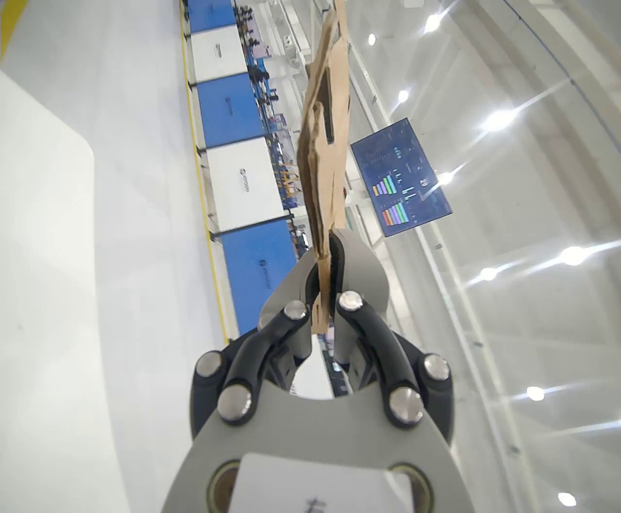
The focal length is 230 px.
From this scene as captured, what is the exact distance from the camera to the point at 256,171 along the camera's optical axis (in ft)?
12.483

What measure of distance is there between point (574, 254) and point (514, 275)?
0.800 m

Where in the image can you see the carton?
[322,160]

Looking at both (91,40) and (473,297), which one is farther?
(473,297)

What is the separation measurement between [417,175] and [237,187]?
287.1cm

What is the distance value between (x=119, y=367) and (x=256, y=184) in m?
2.988

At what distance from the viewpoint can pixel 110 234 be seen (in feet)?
5.096

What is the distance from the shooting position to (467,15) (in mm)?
2886

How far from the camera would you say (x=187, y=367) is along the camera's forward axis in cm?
206.7

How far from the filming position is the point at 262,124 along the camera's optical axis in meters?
4.136

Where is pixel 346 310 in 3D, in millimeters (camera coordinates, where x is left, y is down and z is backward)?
(-11, 22, -83)

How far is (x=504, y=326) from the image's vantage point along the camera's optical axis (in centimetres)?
361.7

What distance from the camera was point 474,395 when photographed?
390.6 centimetres

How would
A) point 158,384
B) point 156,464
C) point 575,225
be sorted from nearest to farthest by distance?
point 156,464 < point 158,384 < point 575,225

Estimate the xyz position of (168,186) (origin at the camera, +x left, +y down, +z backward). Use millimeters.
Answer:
(1729, -716, -2608)

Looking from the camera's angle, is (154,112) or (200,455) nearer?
(200,455)

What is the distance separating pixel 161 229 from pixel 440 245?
4446mm

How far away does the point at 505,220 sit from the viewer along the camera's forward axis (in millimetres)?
3261
